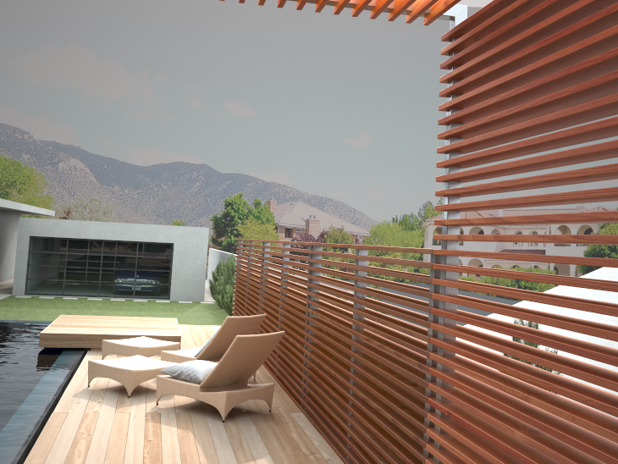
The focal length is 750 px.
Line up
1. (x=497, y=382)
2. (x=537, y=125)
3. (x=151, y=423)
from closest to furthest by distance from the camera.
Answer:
(x=537, y=125) < (x=497, y=382) < (x=151, y=423)

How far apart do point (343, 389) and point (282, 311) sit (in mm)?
3107

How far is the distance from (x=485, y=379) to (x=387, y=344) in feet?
5.67

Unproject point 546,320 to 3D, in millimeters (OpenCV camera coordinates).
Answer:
(982, 364, 3109)

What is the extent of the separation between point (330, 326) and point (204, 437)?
4.86ft

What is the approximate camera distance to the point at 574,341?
3054 mm

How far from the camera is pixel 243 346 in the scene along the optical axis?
7369mm

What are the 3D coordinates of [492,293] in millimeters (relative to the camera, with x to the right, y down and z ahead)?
(883, 294, 3618)

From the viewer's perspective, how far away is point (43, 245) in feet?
90.7

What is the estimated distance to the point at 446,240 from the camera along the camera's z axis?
4310mm

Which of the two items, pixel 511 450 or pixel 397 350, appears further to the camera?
pixel 397 350

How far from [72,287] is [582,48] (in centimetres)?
2692

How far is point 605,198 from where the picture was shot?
2813 mm

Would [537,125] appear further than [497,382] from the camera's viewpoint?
No

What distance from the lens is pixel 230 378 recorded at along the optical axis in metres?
7.70

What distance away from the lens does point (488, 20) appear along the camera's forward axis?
377 centimetres

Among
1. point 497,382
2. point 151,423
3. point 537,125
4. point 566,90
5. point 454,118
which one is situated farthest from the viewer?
point 151,423

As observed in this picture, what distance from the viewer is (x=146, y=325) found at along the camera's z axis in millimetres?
12512

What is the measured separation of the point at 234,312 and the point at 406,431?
10432 mm

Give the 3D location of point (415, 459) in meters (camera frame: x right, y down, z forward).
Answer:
(0.65, 1.39, 4.70)

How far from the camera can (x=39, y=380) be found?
29.1ft

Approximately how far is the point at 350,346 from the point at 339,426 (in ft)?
2.29

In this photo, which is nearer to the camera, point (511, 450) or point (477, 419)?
point (511, 450)
